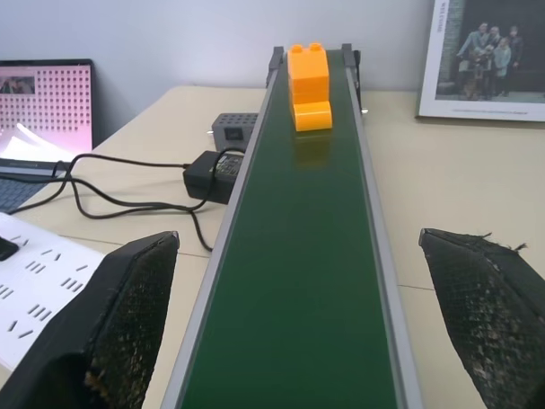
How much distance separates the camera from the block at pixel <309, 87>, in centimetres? approximately 30.7 cm
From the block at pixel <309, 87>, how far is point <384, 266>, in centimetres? approximately 18.4 cm
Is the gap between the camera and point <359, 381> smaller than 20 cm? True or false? true
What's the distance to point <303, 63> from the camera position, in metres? approximately 0.305 m
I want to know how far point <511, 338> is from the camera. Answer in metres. approximately 0.064 m
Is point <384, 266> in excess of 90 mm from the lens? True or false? true
